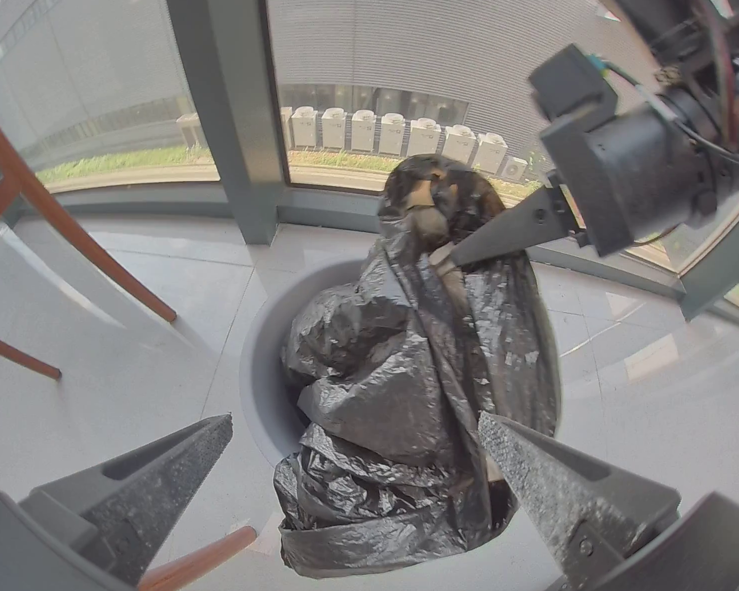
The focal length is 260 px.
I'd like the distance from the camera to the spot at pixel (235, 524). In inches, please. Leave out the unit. 11.2
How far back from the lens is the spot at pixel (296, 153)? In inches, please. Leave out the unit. 20.9
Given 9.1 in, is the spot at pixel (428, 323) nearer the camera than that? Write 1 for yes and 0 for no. 1
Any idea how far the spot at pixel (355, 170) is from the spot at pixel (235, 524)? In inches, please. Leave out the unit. 28.2
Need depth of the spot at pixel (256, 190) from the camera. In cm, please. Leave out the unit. 44.2
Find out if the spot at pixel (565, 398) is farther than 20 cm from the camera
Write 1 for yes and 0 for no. 1
